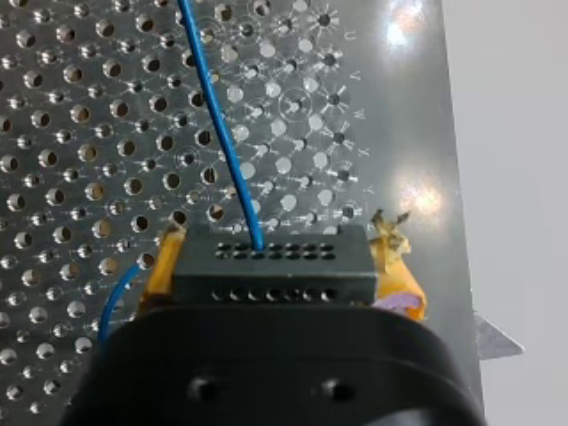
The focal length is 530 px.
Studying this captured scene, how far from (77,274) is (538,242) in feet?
0.88

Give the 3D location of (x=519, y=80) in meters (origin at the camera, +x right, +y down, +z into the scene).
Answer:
(0.136, -0.076, 0.315)

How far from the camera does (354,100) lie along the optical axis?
298 millimetres

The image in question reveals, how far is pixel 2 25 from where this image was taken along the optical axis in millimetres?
276

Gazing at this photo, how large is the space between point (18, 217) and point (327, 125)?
0.17 m

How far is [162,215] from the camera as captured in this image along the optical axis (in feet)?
0.96

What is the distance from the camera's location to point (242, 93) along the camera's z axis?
29.3 cm

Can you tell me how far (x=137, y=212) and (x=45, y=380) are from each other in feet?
0.37

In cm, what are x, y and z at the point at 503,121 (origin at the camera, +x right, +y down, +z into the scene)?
(12.8, -5.3, 31.6)

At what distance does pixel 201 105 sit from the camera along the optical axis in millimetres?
290

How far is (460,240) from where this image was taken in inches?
12.15

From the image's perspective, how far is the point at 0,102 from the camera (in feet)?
0.92

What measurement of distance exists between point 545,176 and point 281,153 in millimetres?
159

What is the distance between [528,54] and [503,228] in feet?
0.33

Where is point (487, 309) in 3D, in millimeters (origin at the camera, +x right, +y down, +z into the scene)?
(122, 58, 322)

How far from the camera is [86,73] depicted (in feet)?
0.92

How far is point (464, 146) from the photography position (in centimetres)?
31.4

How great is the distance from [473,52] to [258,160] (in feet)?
0.45
